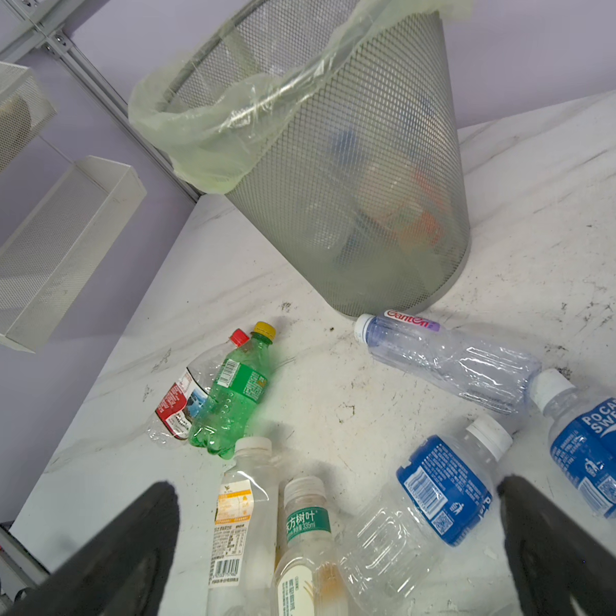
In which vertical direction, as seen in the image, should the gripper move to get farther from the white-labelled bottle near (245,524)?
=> Up.
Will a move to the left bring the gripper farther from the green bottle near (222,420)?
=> No.
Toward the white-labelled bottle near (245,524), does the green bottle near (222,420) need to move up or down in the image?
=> Down.
